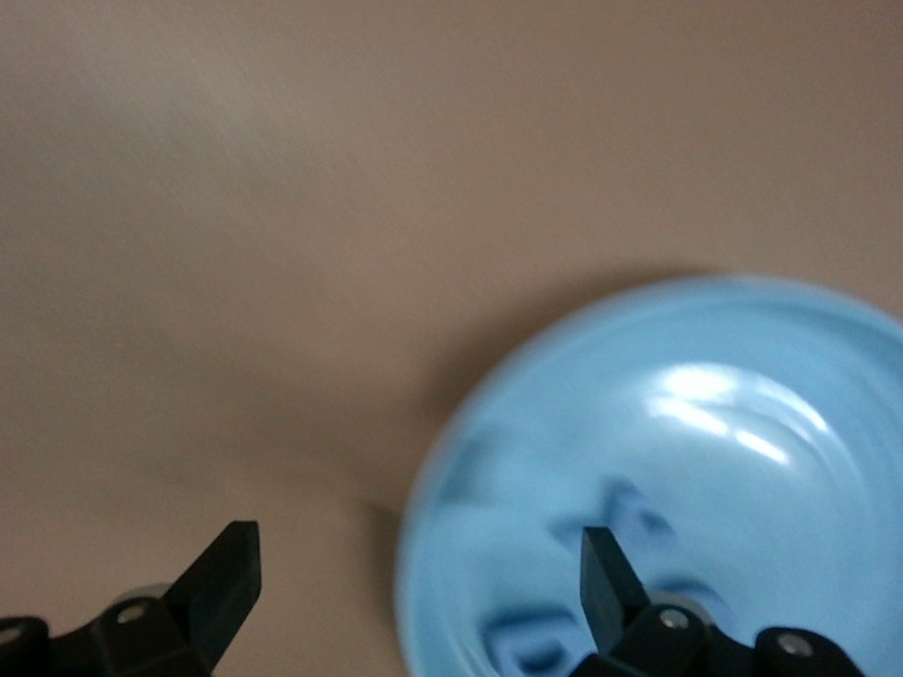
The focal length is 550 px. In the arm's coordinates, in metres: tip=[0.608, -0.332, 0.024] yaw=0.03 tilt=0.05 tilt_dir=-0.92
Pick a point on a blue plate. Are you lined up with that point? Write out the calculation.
Blue plate: pixel (713, 419)
Going straight down, the gripper lands at: (422, 537)
Offset right in the picture ≈ 0.096 m
Offset up in the picture ≈ 0.033 m
Picture right, in the arm's axes = (cos(yaw), sin(yaw)) = (cos(0.03), sin(0.03)) = (1.000, 0.030)
Picture up, in the arm's axes = (-sin(yaw), cos(yaw)) = (-0.030, 1.000)
Move = offset right × picture right + offset up × picture up = 0.096 × (1.000, 0.030) + 0.033 × (-0.030, 1.000) = (0.095, 0.036) m
Goal = tip + move = (0.608, -0.332) + (0.095, 0.036) = (0.703, -0.296) m
Length of the move = √(0.095² + 0.036²) = 0.102 m
Lined up (within 0.02 m)? 0.102 ≥ 0.02, so no
